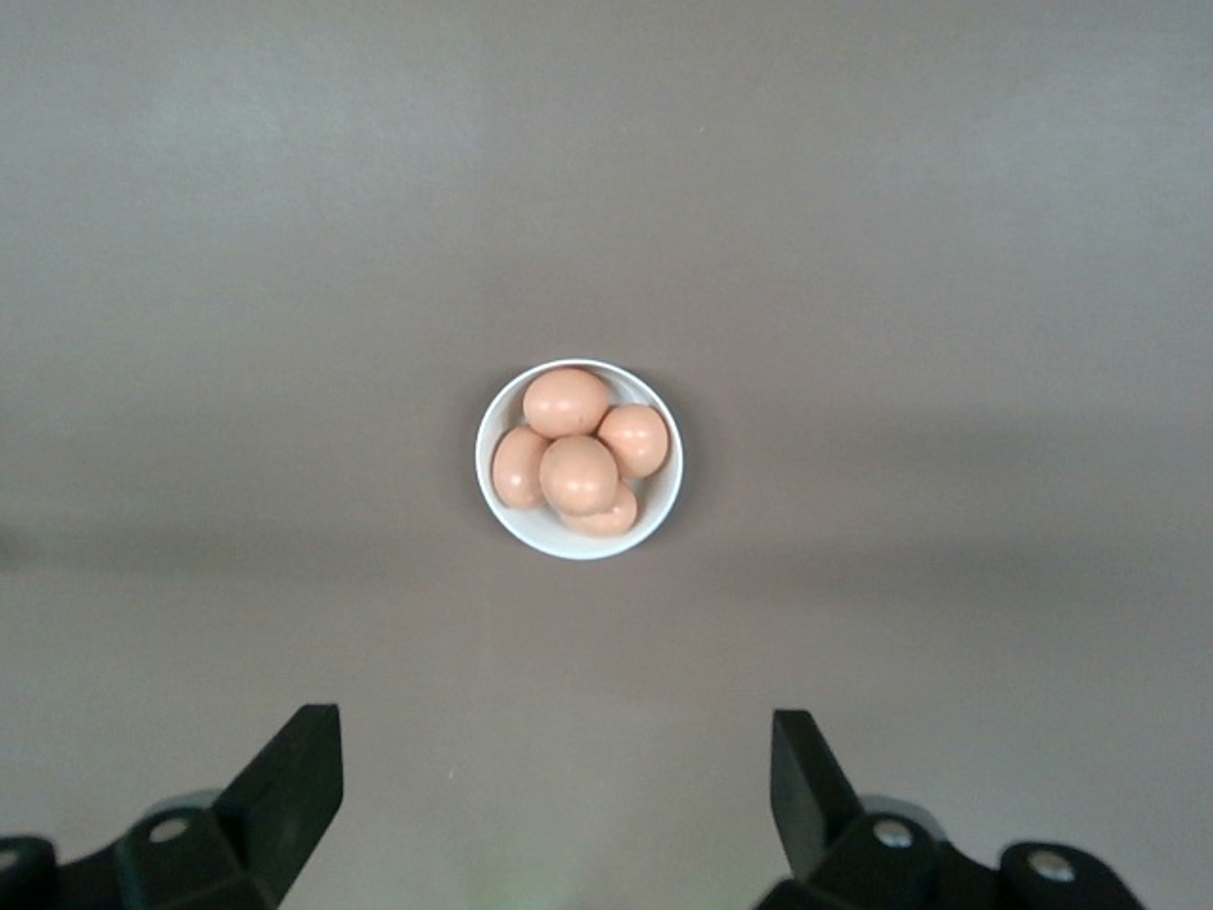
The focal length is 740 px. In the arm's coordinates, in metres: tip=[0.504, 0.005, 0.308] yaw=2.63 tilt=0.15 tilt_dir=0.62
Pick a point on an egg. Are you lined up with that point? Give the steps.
Egg: pixel (579, 474)
Spot straight below the gripper: (615, 450)
Offset right in the picture ~ -0.018 m
Offset up in the picture ~ -0.008 m
Picture right, in the arm's axes = (cos(yaw), sin(yaw)) = (cos(2.63), sin(2.63)) = (-0.872, 0.490)
Picture up, in the arm's axes = (-sin(yaw), cos(yaw)) = (-0.490, -0.872)
Move = offset right * picture right + offset up * picture up = -0.018 * (-0.872, 0.490) + (-0.008) * (-0.490, -0.872) = (0.020, -0.002) m
New position = tip + move = (0.504, 0.005) + (0.020, -0.002) = (0.524, 0.003) m
Length of the move = sqrt(0.020**2 + (-0.002)**2) = 0.02010 m
Lined up (within 0.02 m)? 0.02010 >= 0.02, so no
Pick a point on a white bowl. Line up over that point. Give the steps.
White bowl: pixel (541, 529)
Spot straight below the gripper: (615, 450)
Offset right in the picture ~ -0.046 m
Offset up in the picture ~ -0.051 m
Picture right, in the arm's axes = (cos(yaw), sin(yaw)) = (cos(2.63), sin(2.63)) = (-0.872, 0.490)
Picture up, in the arm's axes = (-sin(yaw), cos(yaw)) = (-0.490, -0.872)
Move = offset right * picture right + offset up * picture up = -0.046 * (-0.872, 0.490) + (-0.051) * (-0.490, -0.872) = (0.065, 0.022) m
New position = tip + move = (0.504, 0.005) + (0.065, 0.022) = (0.569, 0.027) m
Length of the move = sqrt(0.065**2 + 0.022**2) = 0.069 m
Lined up already (within 0.02 m)? 0.069 >= 0.02, so no
